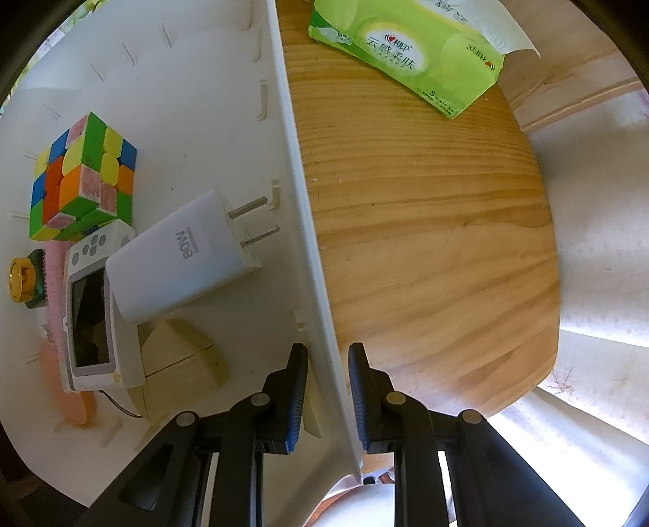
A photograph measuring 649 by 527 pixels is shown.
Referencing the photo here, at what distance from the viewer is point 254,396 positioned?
76 mm

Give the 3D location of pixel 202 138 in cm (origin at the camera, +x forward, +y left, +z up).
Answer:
(11.8, 7.7, 9.0)

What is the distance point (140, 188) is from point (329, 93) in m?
0.135

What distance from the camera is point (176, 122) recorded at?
11.4cm

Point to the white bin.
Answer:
[300, 227]

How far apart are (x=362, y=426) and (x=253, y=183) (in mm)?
126

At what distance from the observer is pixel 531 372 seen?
171 millimetres

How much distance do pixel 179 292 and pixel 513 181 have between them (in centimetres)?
23.9

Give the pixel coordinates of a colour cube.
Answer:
[83,174]

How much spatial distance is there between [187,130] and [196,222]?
98mm

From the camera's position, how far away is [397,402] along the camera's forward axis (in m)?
0.074

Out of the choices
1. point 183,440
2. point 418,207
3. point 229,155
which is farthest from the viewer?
point 418,207

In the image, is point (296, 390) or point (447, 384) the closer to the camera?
point (296, 390)

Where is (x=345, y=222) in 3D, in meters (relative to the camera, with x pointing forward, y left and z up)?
(0.136, -0.009, 0.035)

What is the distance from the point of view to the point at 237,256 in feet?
0.254

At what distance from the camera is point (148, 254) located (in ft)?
0.235

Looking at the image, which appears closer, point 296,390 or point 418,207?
point 296,390

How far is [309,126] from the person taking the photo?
12.9 centimetres

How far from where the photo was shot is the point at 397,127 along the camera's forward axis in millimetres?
137
